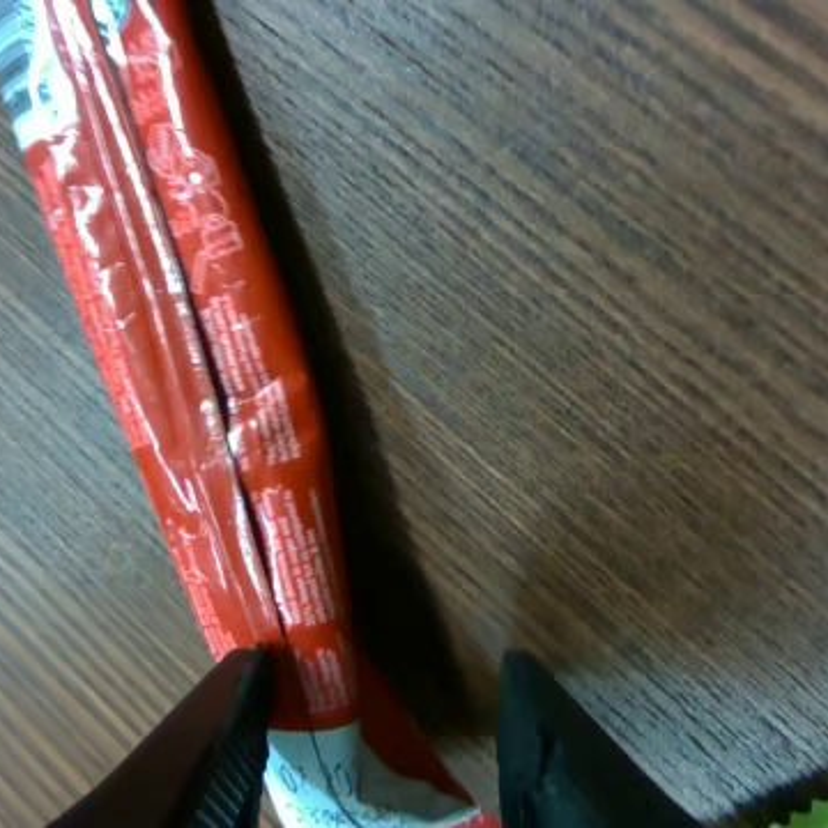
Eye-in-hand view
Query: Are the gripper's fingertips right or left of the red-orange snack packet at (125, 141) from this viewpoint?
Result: Right
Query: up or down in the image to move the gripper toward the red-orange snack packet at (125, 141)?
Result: Up
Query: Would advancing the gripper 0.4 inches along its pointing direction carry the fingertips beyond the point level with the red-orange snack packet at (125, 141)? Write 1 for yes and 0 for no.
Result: 0
